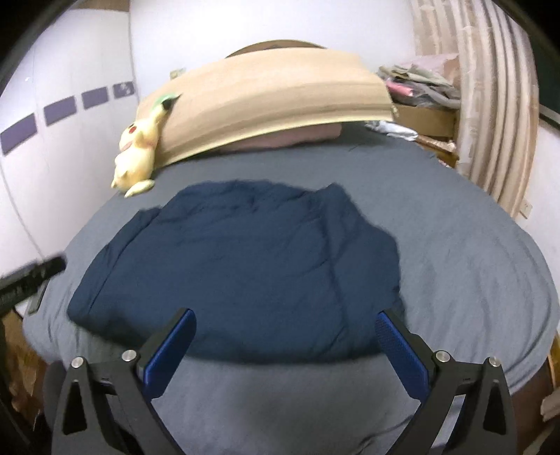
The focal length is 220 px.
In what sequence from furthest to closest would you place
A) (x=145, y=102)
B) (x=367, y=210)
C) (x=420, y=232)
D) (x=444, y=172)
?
(x=145, y=102)
(x=444, y=172)
(x=367, y=210)
(x=420, y=232)

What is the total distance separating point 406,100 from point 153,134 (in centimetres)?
142.1

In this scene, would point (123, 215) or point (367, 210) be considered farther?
point (123, 215)

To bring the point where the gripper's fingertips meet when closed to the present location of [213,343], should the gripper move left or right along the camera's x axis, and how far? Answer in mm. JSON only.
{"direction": "left", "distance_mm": 76}

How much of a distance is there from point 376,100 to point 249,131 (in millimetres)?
466

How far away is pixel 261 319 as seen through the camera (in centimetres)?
21.0

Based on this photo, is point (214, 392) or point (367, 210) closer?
point (214, 392)

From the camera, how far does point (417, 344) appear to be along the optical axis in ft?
0.233

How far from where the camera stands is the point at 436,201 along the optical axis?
423 mm

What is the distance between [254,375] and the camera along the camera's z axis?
18.7 cm

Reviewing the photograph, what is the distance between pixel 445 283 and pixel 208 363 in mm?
324

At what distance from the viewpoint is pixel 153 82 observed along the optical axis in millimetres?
1236

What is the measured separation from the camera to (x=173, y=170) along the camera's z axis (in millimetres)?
693

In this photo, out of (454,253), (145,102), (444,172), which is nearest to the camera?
(454,253)

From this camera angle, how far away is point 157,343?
71 mm

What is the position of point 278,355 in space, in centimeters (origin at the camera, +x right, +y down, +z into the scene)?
(-0.6, 10.9, 19.4)

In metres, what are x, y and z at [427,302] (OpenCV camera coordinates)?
(0.185, 0.074, 0.225)

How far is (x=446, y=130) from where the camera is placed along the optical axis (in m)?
0.994

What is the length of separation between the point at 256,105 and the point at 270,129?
4.00 inches

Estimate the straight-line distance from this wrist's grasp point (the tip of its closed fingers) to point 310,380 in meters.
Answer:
0.110

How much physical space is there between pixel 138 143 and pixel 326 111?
0.654 m

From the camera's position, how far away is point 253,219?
313 mm

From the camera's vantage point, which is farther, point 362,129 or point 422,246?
point 362,129

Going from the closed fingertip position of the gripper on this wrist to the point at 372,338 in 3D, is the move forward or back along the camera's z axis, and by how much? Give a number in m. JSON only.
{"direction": "forward", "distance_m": 0.056}

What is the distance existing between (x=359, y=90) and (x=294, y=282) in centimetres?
70.9

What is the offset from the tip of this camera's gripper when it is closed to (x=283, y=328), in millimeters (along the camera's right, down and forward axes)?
(-1, 46, 74)

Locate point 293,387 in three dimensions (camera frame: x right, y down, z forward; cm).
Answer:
(0.9, 13.8, 17.4)
